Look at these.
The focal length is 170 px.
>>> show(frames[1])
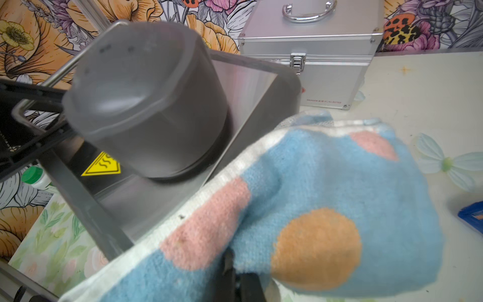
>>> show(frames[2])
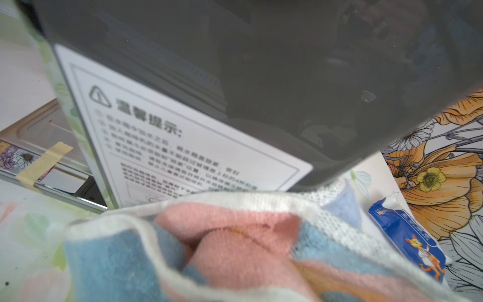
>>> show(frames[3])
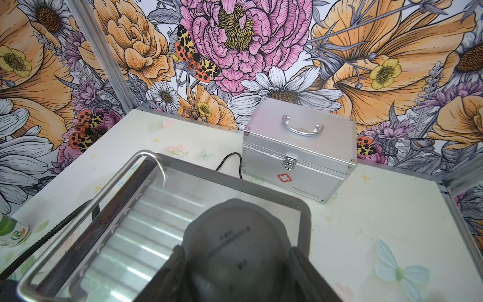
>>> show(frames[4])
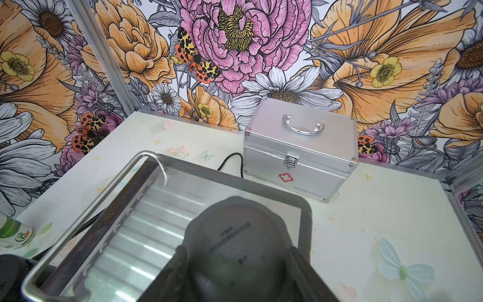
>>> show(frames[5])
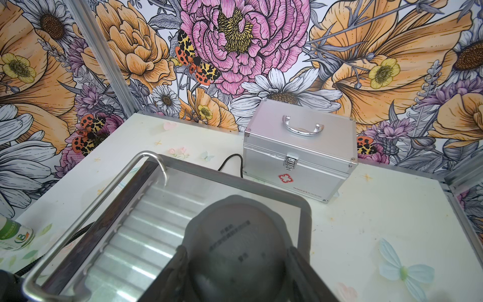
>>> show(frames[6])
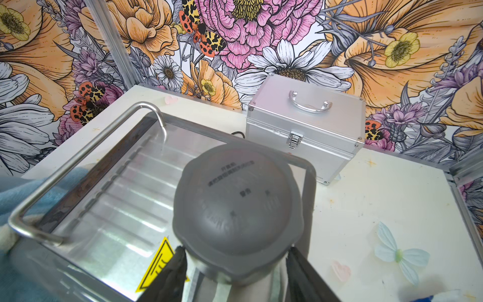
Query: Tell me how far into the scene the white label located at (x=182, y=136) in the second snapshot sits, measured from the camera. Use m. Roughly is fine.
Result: ~0.06 m
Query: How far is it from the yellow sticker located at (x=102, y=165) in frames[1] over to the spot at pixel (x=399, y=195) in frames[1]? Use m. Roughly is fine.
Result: ~0.20 m
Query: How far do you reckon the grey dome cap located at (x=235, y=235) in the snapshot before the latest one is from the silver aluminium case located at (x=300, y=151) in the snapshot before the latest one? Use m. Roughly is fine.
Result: ~0.33 m
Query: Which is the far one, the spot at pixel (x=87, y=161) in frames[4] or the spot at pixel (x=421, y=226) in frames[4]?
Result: The spot at pixel (x=87, y=161) in frames[4]
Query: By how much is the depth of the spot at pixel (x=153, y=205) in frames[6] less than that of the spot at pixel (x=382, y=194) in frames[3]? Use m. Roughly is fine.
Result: 0.35 m
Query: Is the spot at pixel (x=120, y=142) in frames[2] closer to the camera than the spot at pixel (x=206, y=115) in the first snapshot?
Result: Yes
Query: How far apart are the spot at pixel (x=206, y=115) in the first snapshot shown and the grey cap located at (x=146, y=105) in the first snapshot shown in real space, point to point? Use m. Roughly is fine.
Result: ~0.03 m
